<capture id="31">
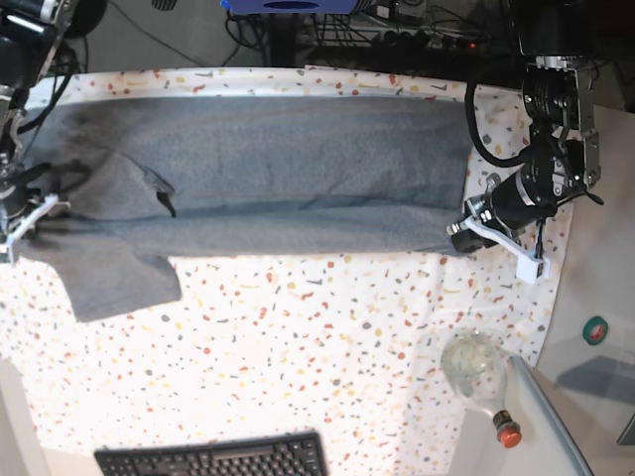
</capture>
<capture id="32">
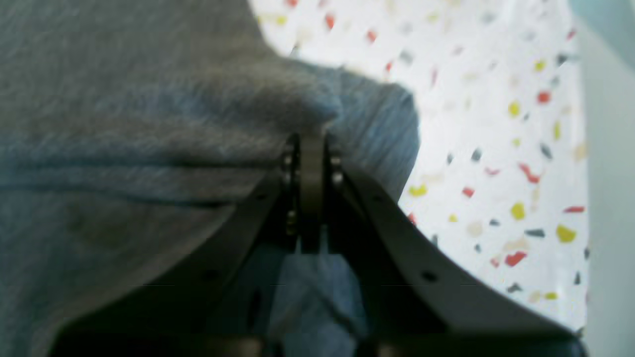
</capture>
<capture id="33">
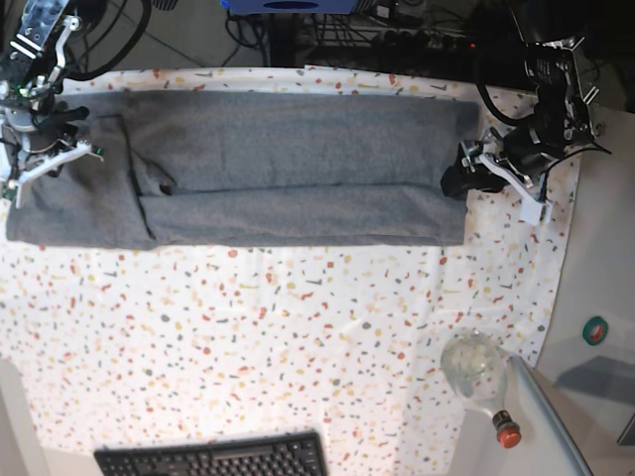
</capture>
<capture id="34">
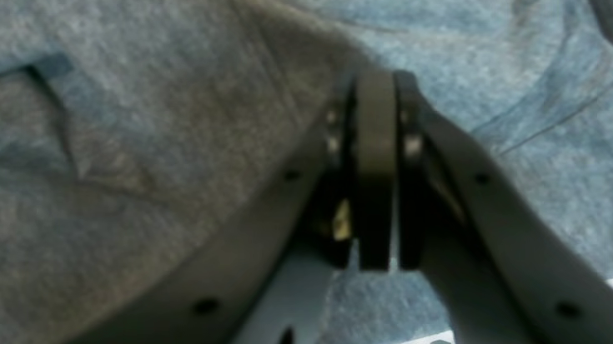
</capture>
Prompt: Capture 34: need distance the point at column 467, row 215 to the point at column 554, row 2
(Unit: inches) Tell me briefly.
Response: Best guess: 5.5 inches.

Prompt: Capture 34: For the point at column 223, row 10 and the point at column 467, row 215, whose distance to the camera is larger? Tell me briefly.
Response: It would be the point at column 223, row 10.

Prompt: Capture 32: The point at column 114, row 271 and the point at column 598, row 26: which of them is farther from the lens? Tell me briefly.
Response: The point at column 598, row 26 is farther.

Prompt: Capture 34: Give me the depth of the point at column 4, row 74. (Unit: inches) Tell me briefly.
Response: Roughly 7.4 inches.

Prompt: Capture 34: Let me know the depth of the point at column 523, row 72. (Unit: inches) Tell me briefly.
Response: It's roughly 6.8 inches from the lens.

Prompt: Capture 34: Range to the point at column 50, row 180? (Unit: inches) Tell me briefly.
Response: 7.7 inches or so.

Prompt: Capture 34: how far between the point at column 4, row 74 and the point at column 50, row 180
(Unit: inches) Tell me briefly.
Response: It's about 1.7 inches.

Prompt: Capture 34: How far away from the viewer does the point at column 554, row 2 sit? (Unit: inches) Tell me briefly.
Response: 6.6 inches from the camera.

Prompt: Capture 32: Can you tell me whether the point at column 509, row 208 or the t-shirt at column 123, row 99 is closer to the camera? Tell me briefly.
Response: That would be the t-shirt at column 123, row 99.

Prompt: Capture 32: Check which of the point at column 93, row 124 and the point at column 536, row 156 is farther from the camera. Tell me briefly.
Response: Probably the point at column 536, row 156.

